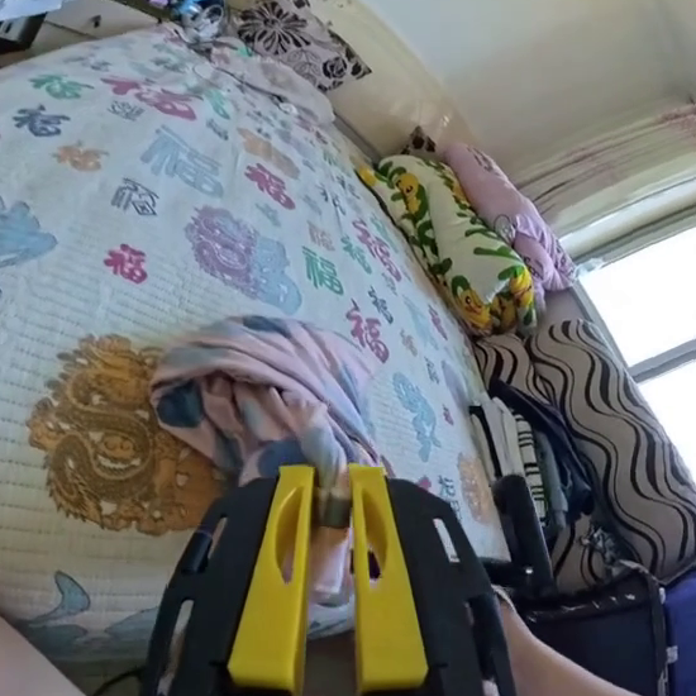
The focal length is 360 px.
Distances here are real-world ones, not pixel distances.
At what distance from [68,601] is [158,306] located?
263 mm

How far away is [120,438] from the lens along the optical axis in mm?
221

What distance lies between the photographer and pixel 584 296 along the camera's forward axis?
162.1cm

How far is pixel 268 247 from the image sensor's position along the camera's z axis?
0.536 meters

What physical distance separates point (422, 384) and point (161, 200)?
56.0cm

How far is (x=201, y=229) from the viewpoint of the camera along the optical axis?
1.417 ft

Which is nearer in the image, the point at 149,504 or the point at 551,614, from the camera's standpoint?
the point at 149,504

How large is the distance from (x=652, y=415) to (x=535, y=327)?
0.622m

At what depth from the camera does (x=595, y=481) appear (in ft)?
3.136

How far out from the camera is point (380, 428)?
0.498 metres

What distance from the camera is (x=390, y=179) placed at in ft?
4.959

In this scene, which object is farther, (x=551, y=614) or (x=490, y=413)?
(x=490, y=413)

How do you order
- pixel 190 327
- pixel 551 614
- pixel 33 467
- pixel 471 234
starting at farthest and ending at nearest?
pixel 471 234 → pixel 551 614 → pixel 190 327 → pixel 33 467

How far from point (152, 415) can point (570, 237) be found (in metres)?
2.095

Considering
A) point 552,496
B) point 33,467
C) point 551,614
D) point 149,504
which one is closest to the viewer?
point 33,467

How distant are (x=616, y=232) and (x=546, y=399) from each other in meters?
1.283

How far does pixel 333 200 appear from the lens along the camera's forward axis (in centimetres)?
91.5

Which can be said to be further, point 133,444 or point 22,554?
point 133,444

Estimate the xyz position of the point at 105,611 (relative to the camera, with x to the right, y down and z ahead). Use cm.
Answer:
(-15.3, 15.0, 14.4)

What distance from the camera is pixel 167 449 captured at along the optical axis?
245 mm

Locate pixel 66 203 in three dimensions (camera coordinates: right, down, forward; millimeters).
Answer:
(-276, -171, 290)

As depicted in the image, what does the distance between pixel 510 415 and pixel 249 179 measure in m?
0.796

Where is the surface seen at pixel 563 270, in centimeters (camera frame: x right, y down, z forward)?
(97.4, -41.2, 149.7)
